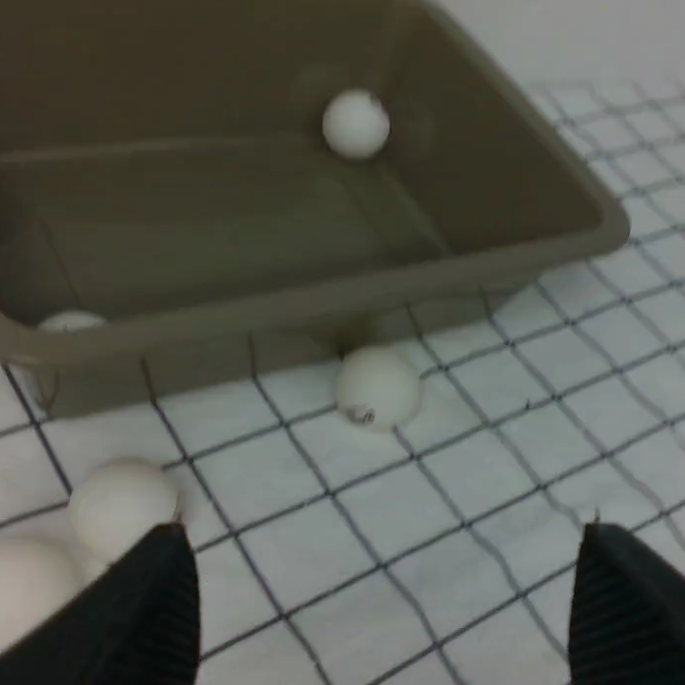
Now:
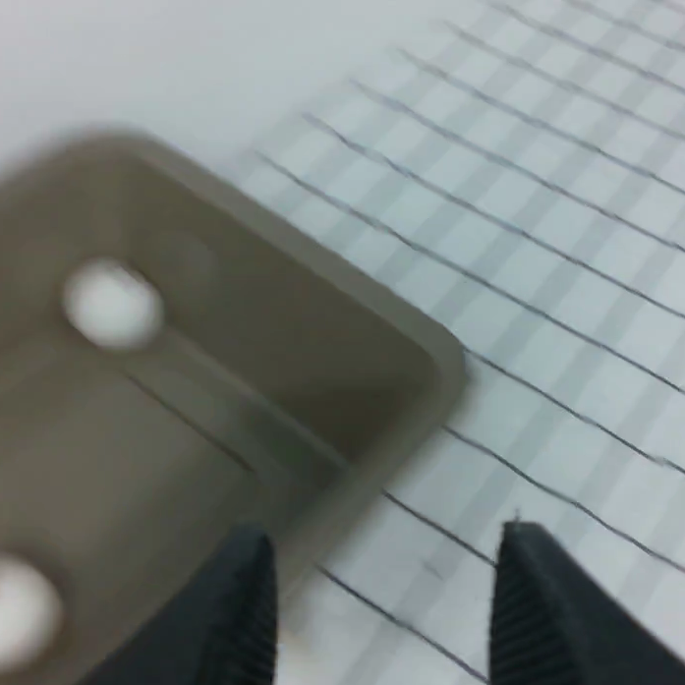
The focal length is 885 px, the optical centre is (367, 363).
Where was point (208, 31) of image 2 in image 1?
out of view
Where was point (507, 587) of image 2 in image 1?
on the gripper
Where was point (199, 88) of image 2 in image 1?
out of view
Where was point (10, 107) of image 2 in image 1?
out of view
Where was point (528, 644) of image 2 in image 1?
on the gripper
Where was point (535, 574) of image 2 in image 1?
on the gripper
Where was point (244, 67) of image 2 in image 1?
out of view
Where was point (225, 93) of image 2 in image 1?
out of view
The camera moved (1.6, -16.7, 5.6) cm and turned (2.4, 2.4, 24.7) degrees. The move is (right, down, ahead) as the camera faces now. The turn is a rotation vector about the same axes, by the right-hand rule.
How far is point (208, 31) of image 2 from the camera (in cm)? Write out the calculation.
Same point in image 1: out of view, so can't triangulate
Depth ~ 53.1 cm
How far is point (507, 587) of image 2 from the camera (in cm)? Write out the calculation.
Same point in image 1: it moves with the camera, so can't triangulate
Depth ~ 10.5 cm
